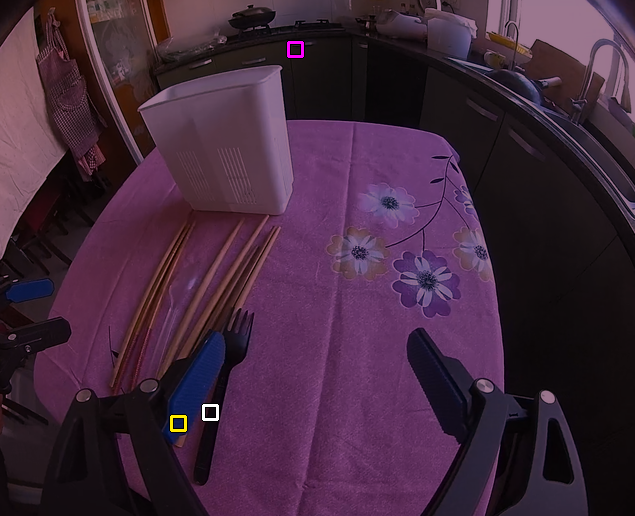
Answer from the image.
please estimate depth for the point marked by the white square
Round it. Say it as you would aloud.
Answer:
Seventeen centimetres.
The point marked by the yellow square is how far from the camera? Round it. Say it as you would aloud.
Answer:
Six centimetres.
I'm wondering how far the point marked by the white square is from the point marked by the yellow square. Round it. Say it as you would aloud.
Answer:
Fourteen centimetres.
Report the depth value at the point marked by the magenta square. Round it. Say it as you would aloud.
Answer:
One hundred nineteen centimetres.
